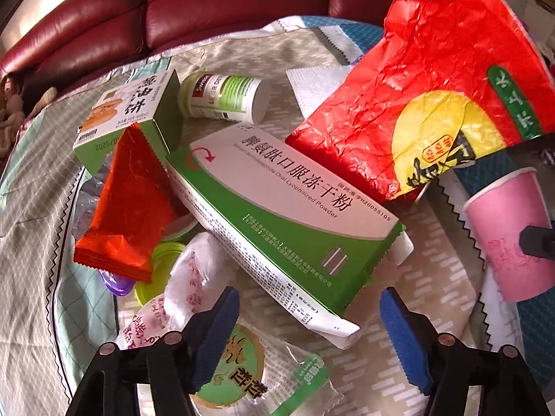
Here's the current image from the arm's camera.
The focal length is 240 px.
From the image, the width of the box at 284,219 is estimated at 78mm.
Between the box at 284,219 and the wrapper at 271,399, the nearer to the camera turns out to be the wrapper.
The red bag at 429,97 has a depth from the camera of 93mm.
The distance of the red bag at 429,97 from the wrapper at 271,399 is about 163mm.
